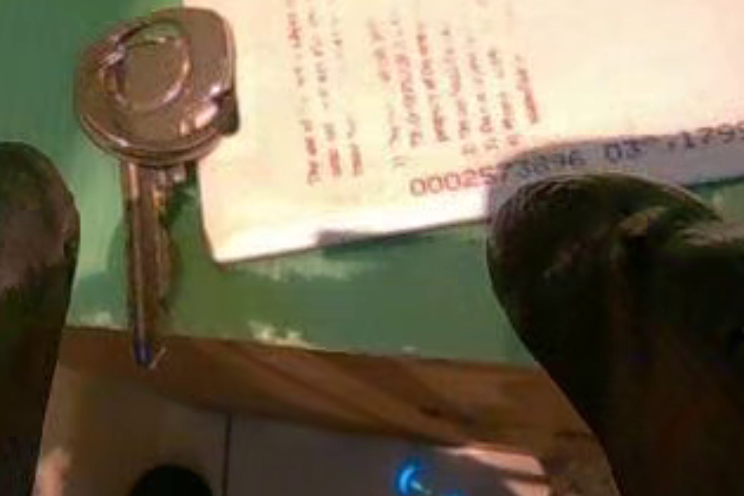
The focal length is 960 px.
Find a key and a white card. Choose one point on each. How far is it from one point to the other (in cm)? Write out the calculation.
Key: pixel (152, 116), depth ≈ 15.1 cm
White card: pixel (516, 43), depth ≈ 14.1 cm
Gap across the image ≈ 5.5 cm
Depth gap = 15.1 - 14.1 = 1.0 cm
Straight-line distance = √(gap across the image² + depth gap²) = √(5.5² + 1.0²) = 5.6 cm
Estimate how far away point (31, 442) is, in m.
0.083
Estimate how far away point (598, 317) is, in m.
0.085
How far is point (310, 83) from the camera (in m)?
0.148
